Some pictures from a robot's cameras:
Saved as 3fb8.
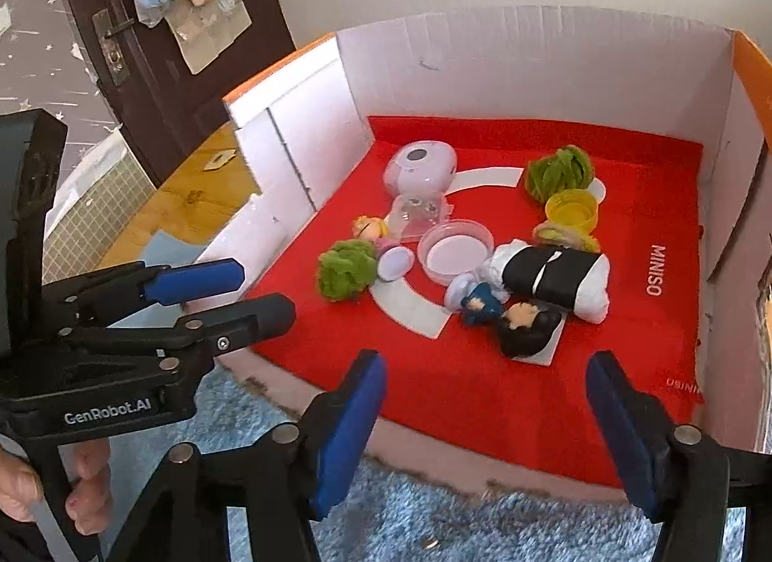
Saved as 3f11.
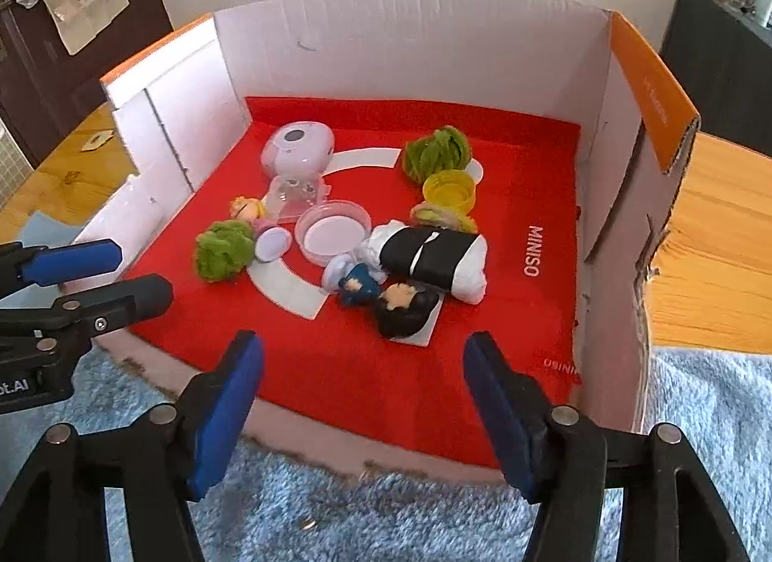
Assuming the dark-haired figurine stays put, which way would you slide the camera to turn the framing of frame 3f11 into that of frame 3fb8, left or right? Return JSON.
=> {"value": "left"}
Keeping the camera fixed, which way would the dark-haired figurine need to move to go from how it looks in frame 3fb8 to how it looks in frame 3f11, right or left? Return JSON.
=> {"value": "left"}
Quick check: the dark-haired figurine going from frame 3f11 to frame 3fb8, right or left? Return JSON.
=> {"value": "right"}
